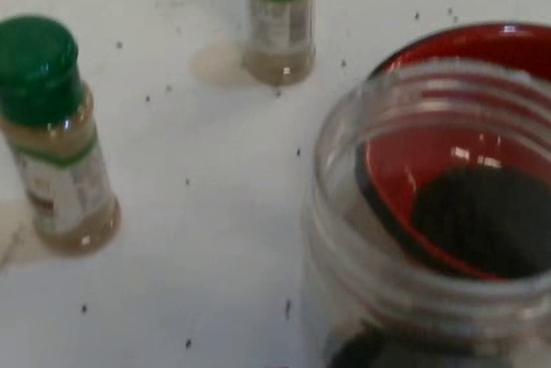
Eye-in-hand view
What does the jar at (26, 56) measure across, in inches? 1.3
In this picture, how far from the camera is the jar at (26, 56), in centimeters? 28.5
